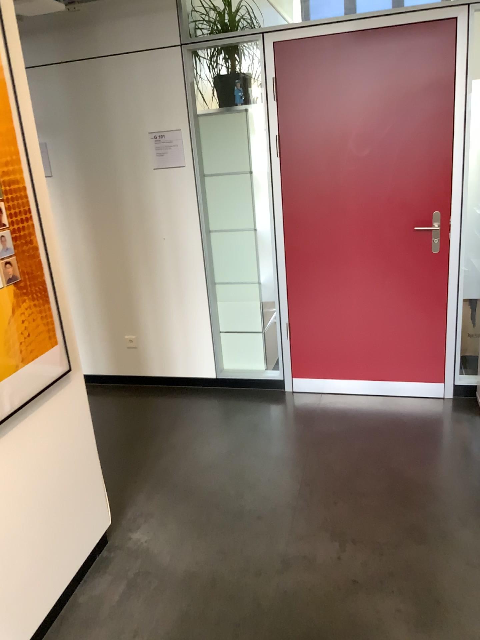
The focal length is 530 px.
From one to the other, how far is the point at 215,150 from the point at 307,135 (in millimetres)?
610

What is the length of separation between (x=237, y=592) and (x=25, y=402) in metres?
1.05

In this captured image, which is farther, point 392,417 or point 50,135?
point 50,135

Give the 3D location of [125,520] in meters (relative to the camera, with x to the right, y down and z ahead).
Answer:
(-0.52, 0.94, 2.42)

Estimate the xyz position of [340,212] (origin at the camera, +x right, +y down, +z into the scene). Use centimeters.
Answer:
(59, -59, 312)

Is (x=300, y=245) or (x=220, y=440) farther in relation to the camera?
(x=300, y=245)

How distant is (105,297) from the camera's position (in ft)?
12.2

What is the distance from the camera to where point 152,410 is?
3.46m

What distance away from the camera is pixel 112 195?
136 inches

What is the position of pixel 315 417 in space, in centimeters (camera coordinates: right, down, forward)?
(46, 63, 320)

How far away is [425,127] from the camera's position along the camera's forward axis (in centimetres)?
287

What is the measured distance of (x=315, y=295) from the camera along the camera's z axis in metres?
3.31

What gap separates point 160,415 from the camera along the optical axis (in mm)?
3389

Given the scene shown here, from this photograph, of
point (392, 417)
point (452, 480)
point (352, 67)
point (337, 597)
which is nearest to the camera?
point (337, 597)

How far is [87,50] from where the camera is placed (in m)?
3.20

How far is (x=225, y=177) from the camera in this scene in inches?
132

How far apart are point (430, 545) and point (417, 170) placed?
1908mm

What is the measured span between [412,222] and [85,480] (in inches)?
86.1

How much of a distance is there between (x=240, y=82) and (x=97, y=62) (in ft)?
2.86

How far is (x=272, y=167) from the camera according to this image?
10.3ft

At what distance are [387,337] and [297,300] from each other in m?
0.60

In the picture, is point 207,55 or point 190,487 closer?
point 190,487

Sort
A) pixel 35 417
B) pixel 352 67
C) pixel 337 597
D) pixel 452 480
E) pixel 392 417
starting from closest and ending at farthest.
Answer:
1. pixel 35 417
2. pixel 337 597
3. pixel 452 480
4. pixel 352 67
5. pixel 392 417
